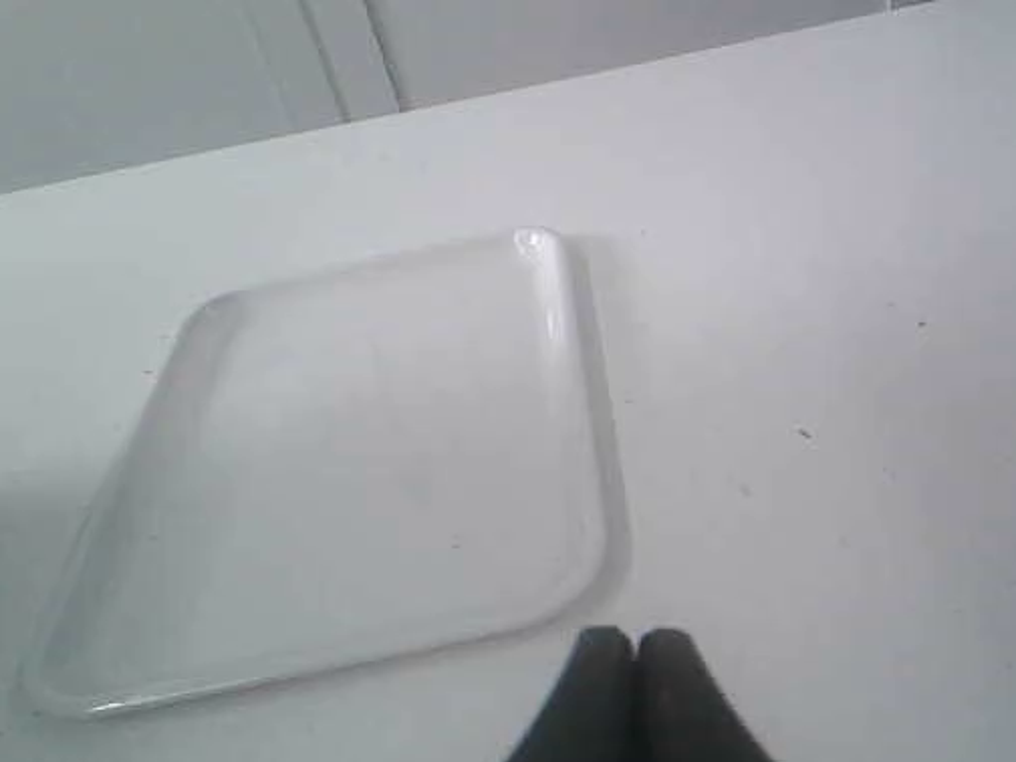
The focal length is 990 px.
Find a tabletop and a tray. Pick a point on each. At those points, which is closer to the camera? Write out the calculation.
Tabletop: pixel (990, 504), depth ≈ 30.9 cm
Tray: pixel (345, 462), depth ≈ 38.0 cm
Depths: 30.9 < 38.0
Closer: tabletop
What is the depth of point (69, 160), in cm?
62.7
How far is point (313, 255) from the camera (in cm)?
50.7
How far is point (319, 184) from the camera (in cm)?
57.2
